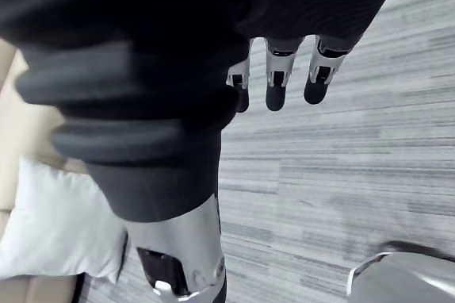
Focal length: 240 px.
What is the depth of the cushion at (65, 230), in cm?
83.9
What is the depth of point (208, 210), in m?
0.069
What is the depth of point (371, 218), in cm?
56.4
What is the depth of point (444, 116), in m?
0.540
